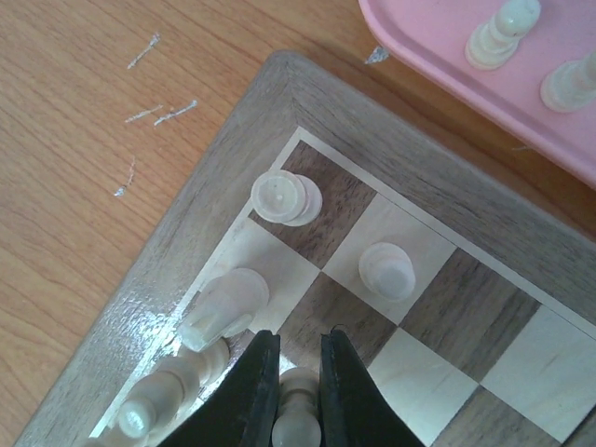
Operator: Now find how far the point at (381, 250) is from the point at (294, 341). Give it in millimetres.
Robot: 41 mm
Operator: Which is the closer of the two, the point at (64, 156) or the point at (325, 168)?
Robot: the point at (325, 168)
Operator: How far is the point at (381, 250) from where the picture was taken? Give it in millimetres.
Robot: 113 mm
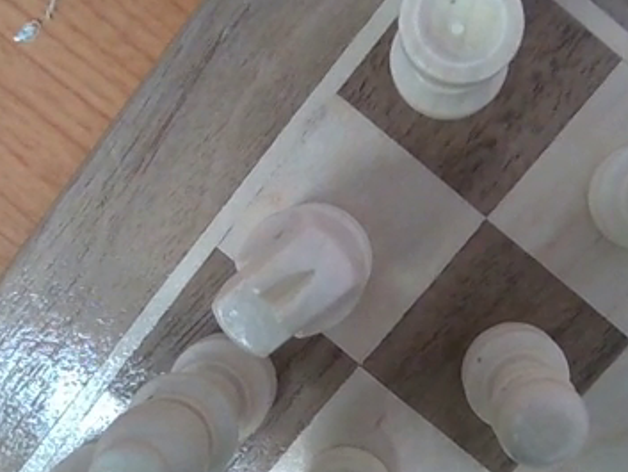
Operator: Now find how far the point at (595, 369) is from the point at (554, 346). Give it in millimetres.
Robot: 12 mm
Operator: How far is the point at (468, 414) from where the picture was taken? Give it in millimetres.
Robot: 109 mm
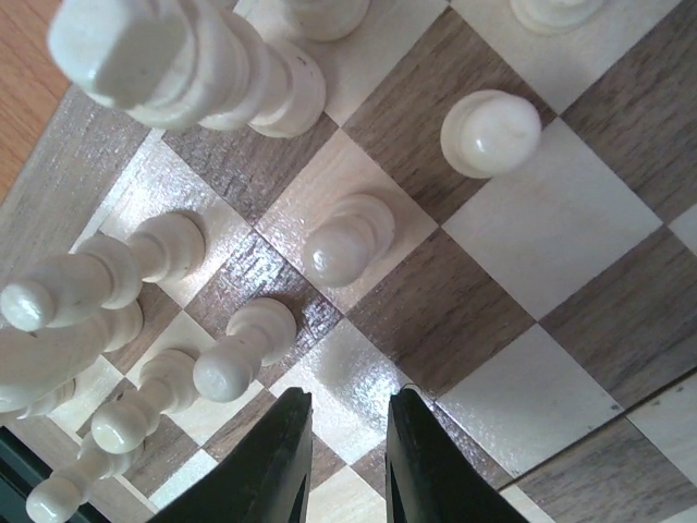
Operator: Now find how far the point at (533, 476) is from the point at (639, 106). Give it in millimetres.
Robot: 85 mm
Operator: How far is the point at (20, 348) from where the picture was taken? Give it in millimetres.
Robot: 85 mm
